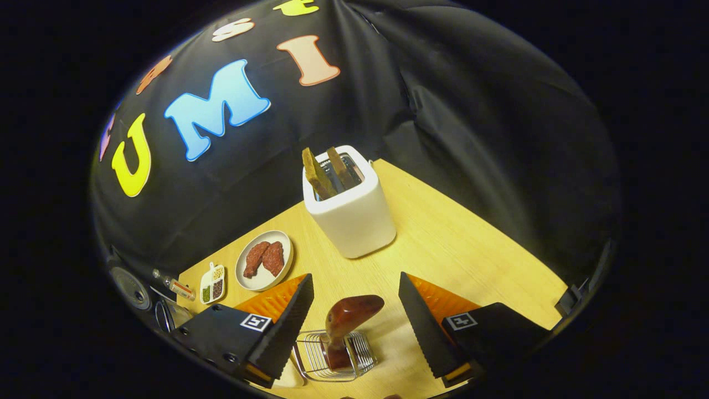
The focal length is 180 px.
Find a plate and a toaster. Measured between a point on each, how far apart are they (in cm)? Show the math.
Plate: at (260, 283), depth ≈ 34.6 cm
Toaster: at (352, 208), depth ≈ 25.0 cm
Offset in the image plane ≈ 31.0 cm
Depth offset = 34.6 - 25.0 = 9.6 cm
Straight-line distance = √(offset in the image plane² + depth offset²) = √(31.0² + 9.6²) = 32.5 cm
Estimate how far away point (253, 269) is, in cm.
37.7
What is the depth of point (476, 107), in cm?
44.9
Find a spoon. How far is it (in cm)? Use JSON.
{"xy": [346, 321], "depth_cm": 9.1}
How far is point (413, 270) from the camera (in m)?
0.27
